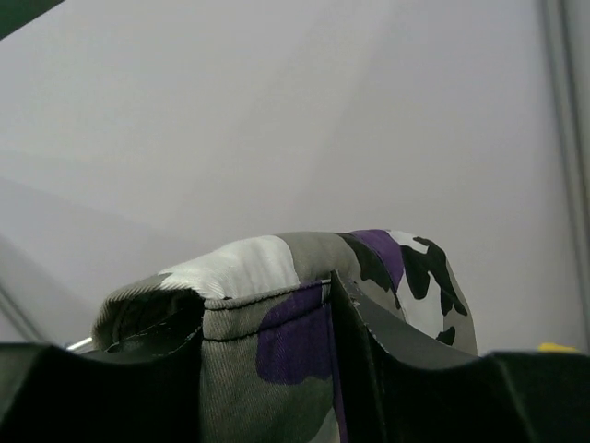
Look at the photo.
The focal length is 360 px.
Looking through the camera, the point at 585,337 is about 70cm away.
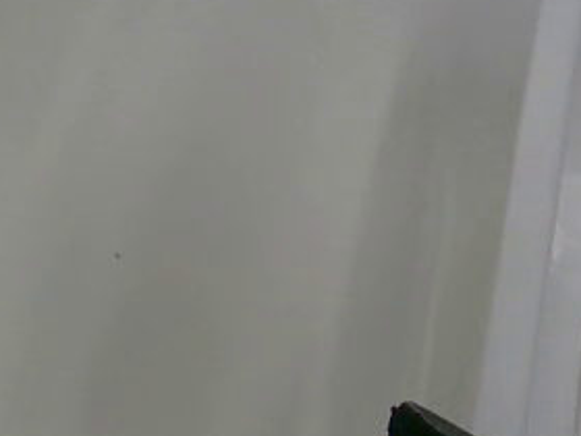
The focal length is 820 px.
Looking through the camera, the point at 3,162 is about 41cm away.
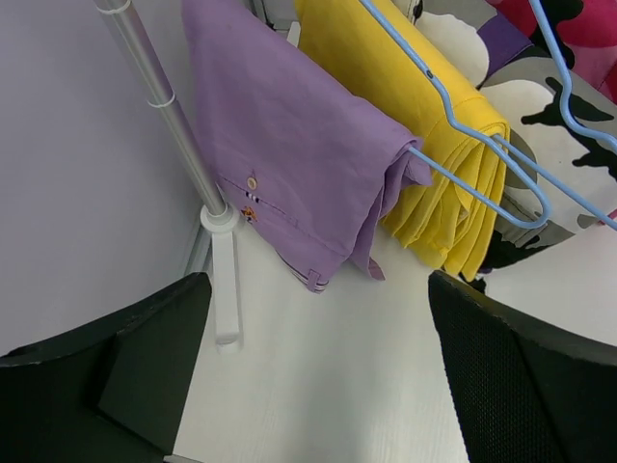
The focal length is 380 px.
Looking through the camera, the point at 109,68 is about 37cm away.
